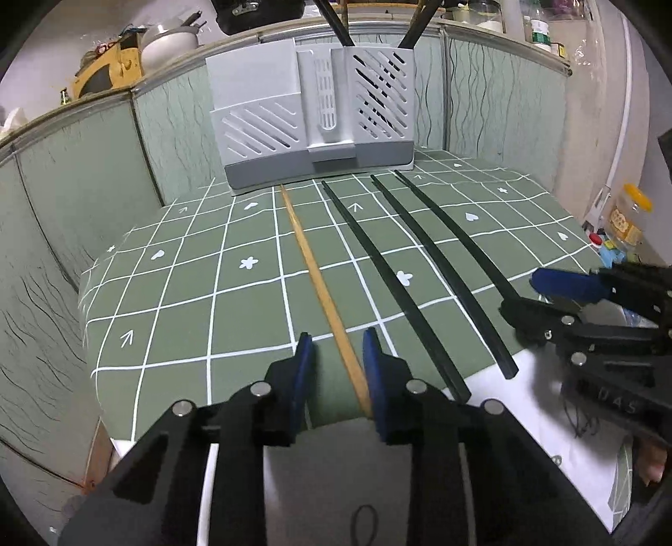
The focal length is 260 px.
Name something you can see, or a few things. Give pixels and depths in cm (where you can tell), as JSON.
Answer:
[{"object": "wooden chopstick", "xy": [311, 269], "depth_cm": 16.8}, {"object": "grey utensil holder", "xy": [311, 113], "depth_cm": 24.6}, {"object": "green checked tablecloth", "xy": [189, 294], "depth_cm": 16.3}, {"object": "yellow-lidded jar", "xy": [630, 218]}]

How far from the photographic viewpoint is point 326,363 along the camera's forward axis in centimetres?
12.1

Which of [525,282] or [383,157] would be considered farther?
[383,157]

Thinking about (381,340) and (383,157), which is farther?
(383,157)

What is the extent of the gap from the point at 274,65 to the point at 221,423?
315mm

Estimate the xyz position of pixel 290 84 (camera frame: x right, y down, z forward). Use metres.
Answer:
(-0.049, -0.212, 0.221)

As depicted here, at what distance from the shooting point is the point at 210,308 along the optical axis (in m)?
0.153

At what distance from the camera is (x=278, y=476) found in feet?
0.262

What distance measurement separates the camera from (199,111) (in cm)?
53.0

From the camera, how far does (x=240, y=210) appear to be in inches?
9.89

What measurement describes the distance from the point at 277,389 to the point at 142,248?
24.4 cm

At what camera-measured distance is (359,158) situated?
0.287 m

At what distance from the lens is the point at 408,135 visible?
276mm

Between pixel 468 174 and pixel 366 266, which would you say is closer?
pixel 366 266

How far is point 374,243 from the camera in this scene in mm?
187

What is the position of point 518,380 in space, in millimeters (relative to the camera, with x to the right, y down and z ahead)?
(92, 51, 98)

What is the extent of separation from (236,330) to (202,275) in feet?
0.218

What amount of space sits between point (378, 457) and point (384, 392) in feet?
0.118
